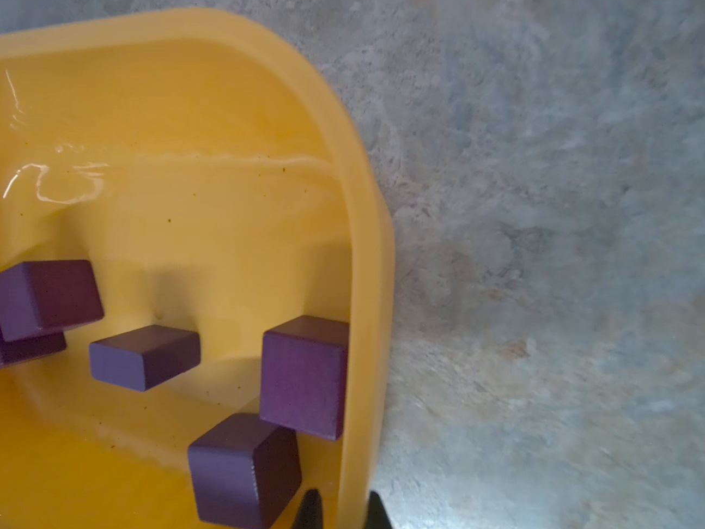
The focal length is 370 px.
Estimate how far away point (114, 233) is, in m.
0.166
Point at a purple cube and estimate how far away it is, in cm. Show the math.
Position in the image: (245, 466)
Endpoints: (192, 482), (299, 464)
Apparent span = √((299 - 192)² + (482 - 464)²) = 109 px
Real span ≈ 3.8 cm
Distance = focal length · real span / apparent span = 370 · 3.8 / 109 = 12.9 cm
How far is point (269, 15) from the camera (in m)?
0.127
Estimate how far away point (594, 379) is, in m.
0.105
